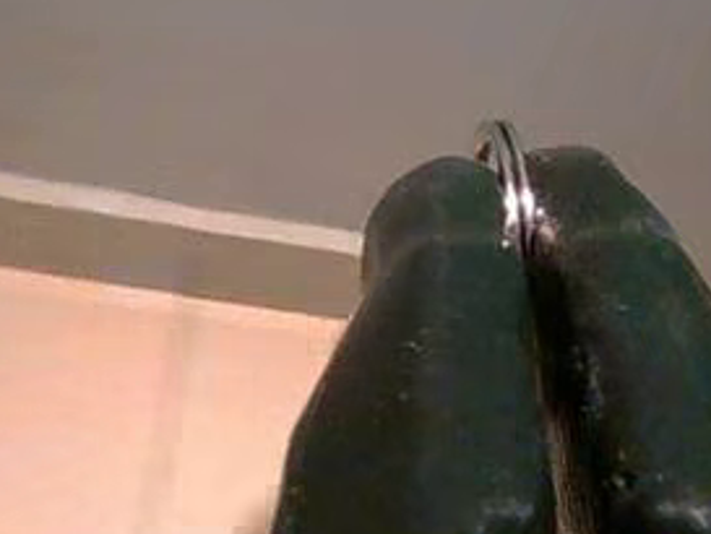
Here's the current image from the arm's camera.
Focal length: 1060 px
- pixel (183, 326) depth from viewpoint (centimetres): 93.5
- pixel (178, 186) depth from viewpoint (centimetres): 86.8
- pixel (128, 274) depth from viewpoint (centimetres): 93.9
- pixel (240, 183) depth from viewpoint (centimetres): 85.6
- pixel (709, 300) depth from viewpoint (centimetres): 7.2
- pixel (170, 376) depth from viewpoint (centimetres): 90.8
